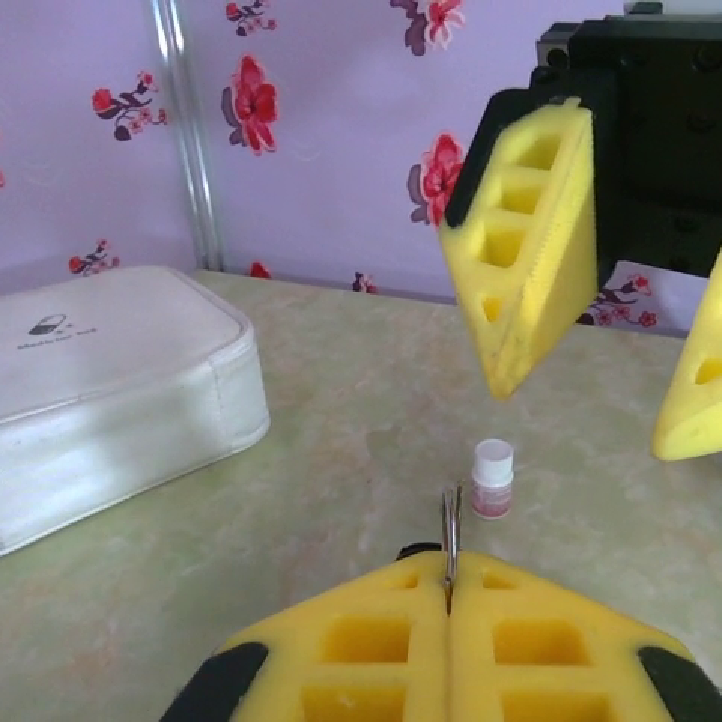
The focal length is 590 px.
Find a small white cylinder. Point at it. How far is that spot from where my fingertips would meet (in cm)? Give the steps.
Where the fingertips would meet: pixel (449, 545), depth: about 9.5 cm
Small white cylinder: pixel (494, 473), depth: about 39.0 cm
Ahead = object depth - fingertip depth = 39.0 - 9.5 = 29.5 cm
Right of the fingertips: about 3.3 cm
Down from the fingertips: about 4.4 cm
Total distance = sqrt(ahead^2 + right^2 + down^2) = sqrt(29.5^2 + 3.3^2 + 4.4^2) = 30.0 cm
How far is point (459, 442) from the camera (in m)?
0.488
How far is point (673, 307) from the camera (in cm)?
69.9
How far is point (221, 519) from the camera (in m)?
0.408
